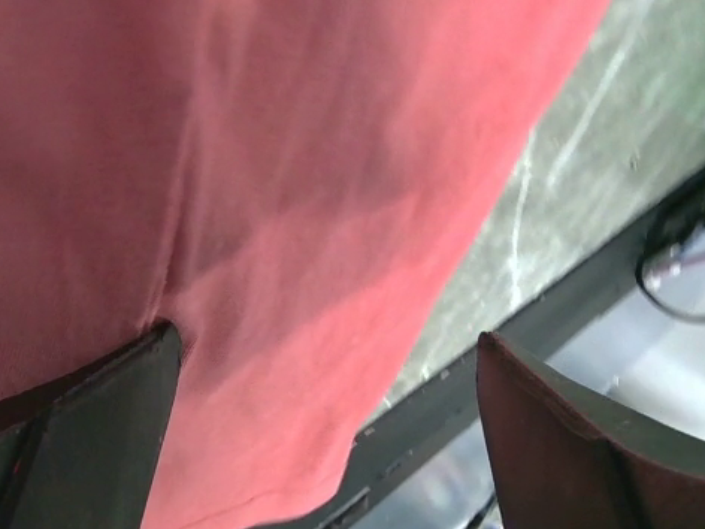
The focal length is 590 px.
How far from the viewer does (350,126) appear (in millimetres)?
137

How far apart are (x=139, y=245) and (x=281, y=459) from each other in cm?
13.0

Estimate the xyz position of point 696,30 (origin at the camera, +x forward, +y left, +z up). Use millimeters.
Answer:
(247, -145, 99)

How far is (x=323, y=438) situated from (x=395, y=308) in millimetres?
65

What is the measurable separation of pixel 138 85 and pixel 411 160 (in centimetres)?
7.9

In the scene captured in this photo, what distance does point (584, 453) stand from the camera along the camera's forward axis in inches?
3.15

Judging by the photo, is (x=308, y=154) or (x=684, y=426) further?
(x=684, y=426)

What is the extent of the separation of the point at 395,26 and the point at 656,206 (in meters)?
0.32

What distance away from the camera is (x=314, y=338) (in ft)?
0.61

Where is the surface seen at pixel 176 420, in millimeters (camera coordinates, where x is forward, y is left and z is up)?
(168, 51, -45)

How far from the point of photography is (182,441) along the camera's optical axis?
17.6 centimetres

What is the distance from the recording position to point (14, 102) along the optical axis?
9.0 centimetres

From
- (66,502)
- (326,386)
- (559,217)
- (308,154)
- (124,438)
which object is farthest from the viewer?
(559,217)

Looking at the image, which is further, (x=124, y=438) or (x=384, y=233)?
(x=384, y=233)

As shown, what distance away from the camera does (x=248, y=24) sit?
0.351 feet

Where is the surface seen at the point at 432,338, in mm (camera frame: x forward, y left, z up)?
(274, -37, -35)

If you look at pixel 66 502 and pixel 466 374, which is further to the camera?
pixel 466 374

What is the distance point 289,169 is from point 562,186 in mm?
165

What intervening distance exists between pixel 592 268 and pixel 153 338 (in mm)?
311

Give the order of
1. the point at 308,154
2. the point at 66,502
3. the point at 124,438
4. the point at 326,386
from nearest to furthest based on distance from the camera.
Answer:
1. the point at 66,502
2. the point at 124,438
3. the point at 308,154
4. the point at 326,386

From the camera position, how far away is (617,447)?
0.08 metres

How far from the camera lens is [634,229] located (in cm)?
38.2

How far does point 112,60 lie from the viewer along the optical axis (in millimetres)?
95
